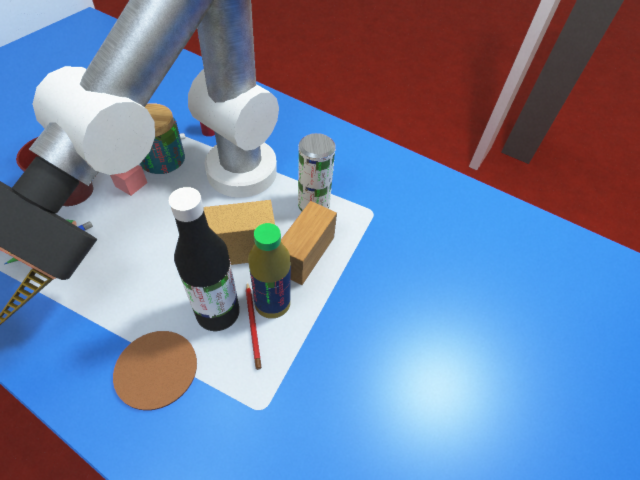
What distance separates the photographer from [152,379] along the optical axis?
0.54 meters

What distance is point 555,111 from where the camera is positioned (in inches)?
68.15

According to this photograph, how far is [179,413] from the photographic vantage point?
523 mm

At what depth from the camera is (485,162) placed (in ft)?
6.38

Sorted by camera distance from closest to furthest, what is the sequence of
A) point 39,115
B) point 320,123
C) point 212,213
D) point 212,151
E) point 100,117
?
1. point 100,117
2. point 39,115
3. point 212,213
4. point 212,151
5. point 320,123

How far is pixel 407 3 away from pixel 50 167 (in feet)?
9.47

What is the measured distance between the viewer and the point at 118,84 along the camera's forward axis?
19.04 inches

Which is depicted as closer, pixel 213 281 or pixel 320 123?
pixel 213 281

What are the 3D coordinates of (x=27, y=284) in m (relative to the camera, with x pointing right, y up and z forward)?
(-0.332, -0.051, 0.496)

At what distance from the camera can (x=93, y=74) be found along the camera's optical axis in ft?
1.58

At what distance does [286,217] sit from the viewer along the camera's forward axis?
713mm

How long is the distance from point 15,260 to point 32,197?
0.692ft

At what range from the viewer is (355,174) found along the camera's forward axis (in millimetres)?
781

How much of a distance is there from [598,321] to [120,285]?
0.69 metres

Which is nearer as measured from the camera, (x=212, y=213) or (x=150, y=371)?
(x=150, y=371)

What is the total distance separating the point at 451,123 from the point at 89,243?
191.5 cm

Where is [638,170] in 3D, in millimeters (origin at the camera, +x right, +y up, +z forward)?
(1431, 312, 1962)

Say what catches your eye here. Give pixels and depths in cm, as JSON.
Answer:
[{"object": "block", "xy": [130, 180], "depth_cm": 70.7}]
